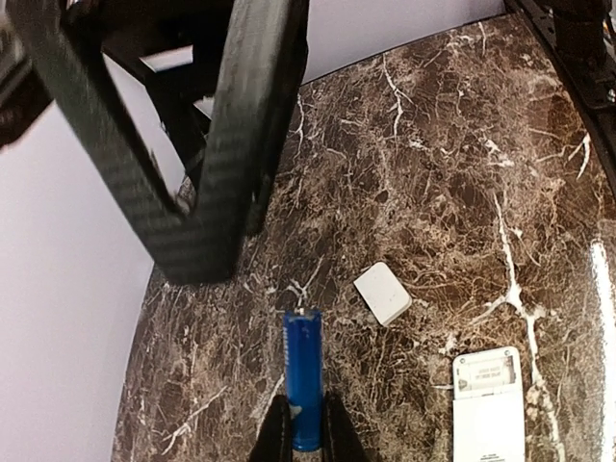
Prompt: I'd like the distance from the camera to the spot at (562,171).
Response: It's roughly 23.9 cm from the lens.

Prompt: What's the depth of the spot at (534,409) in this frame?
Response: It's 17.9 cm away.

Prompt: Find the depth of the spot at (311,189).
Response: 43.0 cm, roughly.

